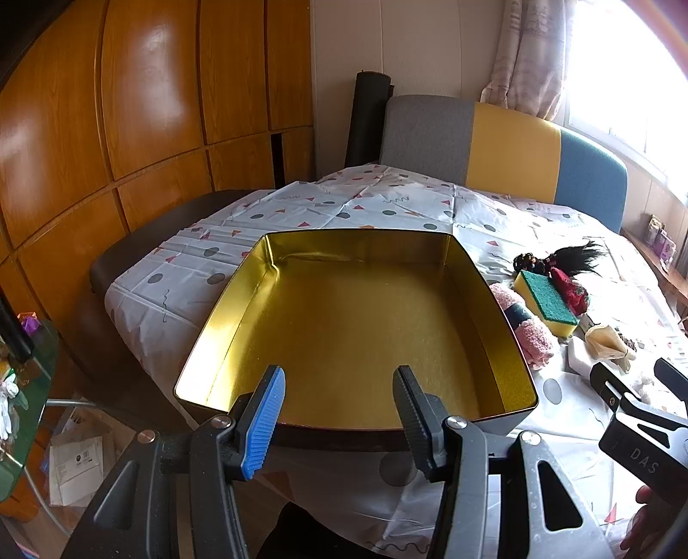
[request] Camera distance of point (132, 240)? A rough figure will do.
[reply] about 55 cm
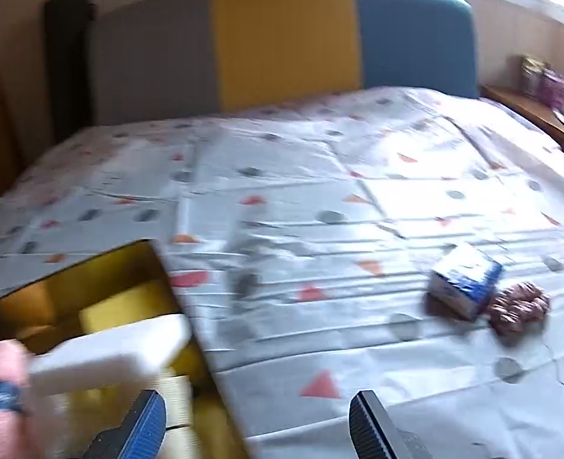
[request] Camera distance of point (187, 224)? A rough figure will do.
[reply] about 41 cm
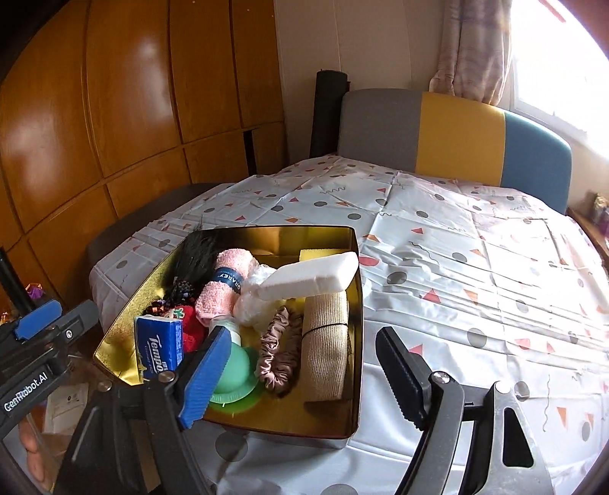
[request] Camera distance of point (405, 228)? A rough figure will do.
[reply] about 42 cm
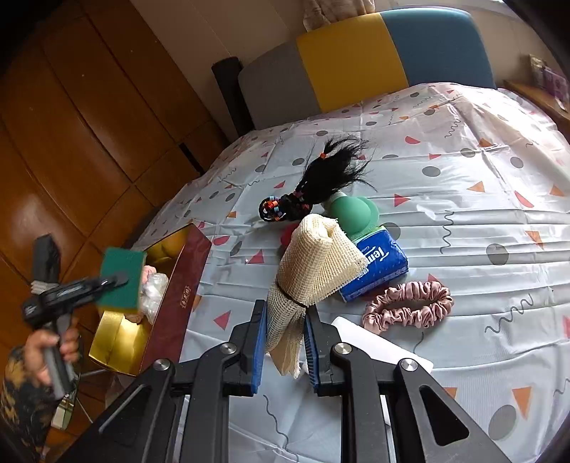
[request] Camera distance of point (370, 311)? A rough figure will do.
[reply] about 18 cm
